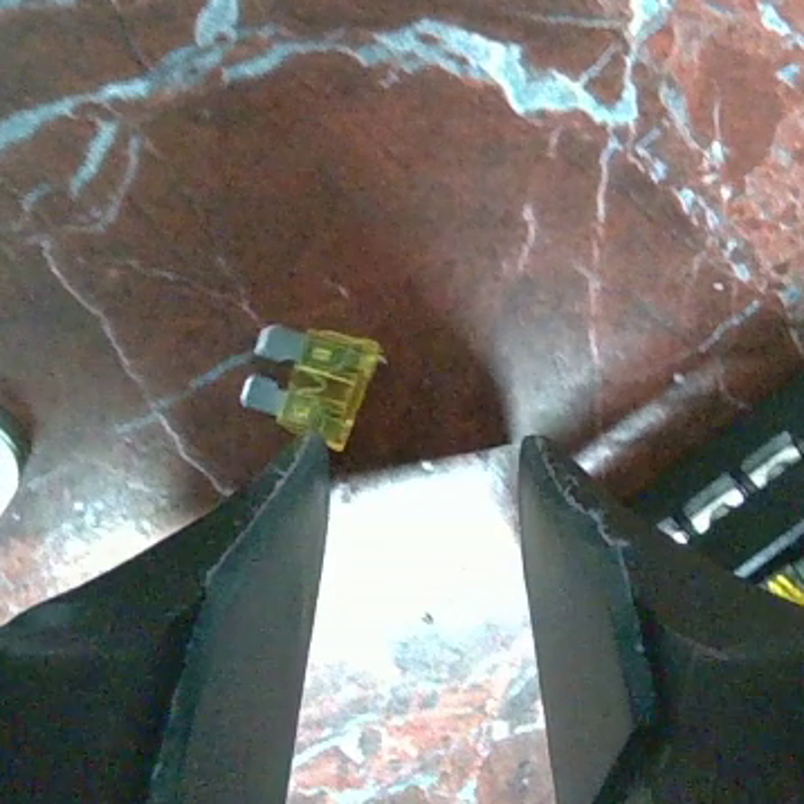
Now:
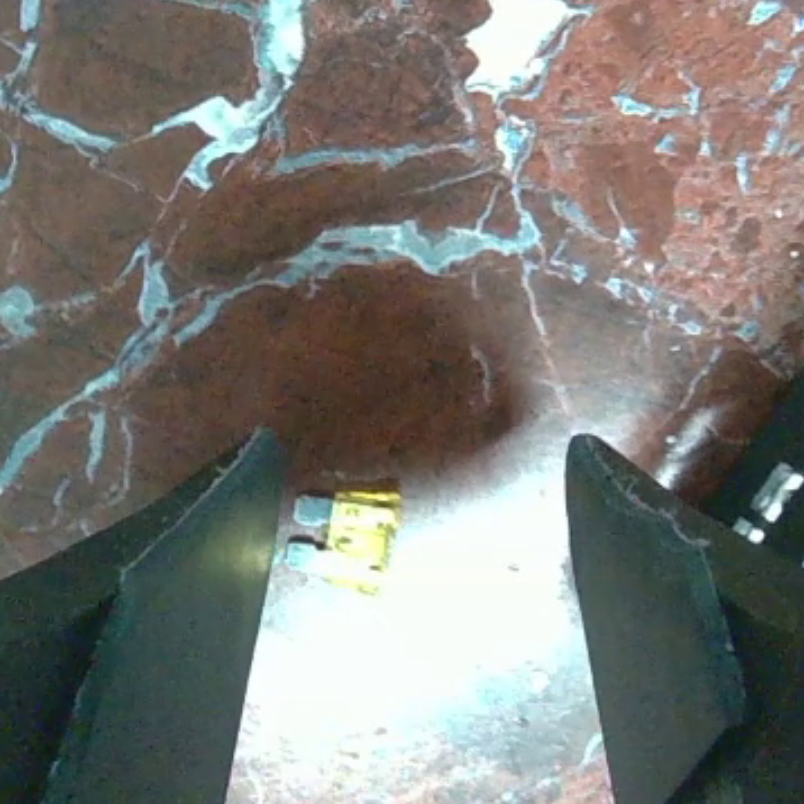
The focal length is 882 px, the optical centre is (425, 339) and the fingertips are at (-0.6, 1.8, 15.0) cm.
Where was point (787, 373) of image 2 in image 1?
out of view
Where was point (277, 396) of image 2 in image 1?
[310, 180]
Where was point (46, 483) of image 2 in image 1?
[20, 181]
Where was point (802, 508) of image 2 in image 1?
[794, 483]
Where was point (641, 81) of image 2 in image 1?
out of view
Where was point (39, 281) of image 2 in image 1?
out of view
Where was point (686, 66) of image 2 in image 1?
out of view
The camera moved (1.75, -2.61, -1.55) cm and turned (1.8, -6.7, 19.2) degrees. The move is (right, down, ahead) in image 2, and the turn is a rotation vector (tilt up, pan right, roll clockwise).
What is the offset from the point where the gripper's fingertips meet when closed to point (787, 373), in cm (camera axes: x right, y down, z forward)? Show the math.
Same point in image 1: out of view, so can't triangulate
Estimated depth ≈ 17.0 cm
Right of the camera = (x − centre x) × depth / focal length = (787 − 425) × 17.0 / 882 = 7.0 cm
Down from the camera = (y − centre y) × depth / focal length = (373 − 339) × 17.0 / 882 = 0.7 cm
Offset = (right, down, depth) − fingertips = (7.0, 0.7, 17.0) − (-0.6, 1.8, 15.0) = (7.6, -1.1, 2.0) cm
Between the fingers? no
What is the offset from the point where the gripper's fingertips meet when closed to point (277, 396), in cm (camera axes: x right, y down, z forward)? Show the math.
Same point in image 1: (310, 180)
Lens distortion: small
Without the rotation = (310, 180) rotated by (-1.8, 6.7, -19.2) degrees = (372, 238)
Disparity in y = 238 − 396 = -158 px
Pixels from centre = 238 − 339 = -101 px
Depth = (focal length × move down − pixels from centre × move ahead) / disparity = (882 × (-2.61) − (-101) × (-1.55)) / (-158) = (-2302.02 − 156.55) / (-158) = -2458.57 / (-158) = 15.6 cm
Right of the camera = (x − centre x) × depth / focal length = (277 − 425) × 15.6 / 882 = -2.6 cm
Down from the camera = (y − centre y) × depth / focal length = (396 − 339) × 15.6 / 882 = 1.0 cm
Offset = (right, down, depth) − fingertips = (-2.6, 1.0, 15.6) − (-0.6, 1.8, 15.0) = (-2.0, -0.8, 0.6) cm
Between the fingers? maybe
